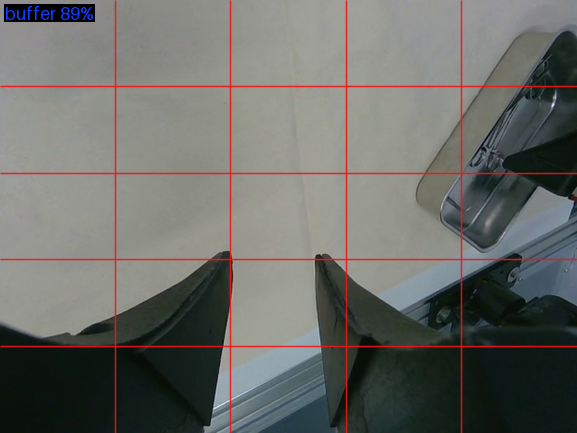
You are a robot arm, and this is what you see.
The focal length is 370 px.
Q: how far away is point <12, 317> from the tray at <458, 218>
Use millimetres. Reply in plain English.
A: The segment joining the tray at <458, 218> and point <12, 317> has a length of 489 mm.
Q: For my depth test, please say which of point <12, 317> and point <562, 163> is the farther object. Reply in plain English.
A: Between point <12, 317> and point <562, 163>, the object deeper in the scene is point <562, 163>.
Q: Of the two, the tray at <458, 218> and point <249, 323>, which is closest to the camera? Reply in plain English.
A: Checking the tray at <458, 218> against point <249, 323>, the one with less depth is point <249, 323>.
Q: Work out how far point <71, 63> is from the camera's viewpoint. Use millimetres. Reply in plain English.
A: Point <71, 63> appears at a camera distance of 227 mm.
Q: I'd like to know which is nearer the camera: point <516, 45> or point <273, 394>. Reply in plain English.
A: Weighing point <516, 45> against point <273, 394> for camera distance, the nearer is point <516, 45>.
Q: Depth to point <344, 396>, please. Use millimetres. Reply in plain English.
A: From where the picture was taken, point <344, 396> is about 77 mm away.
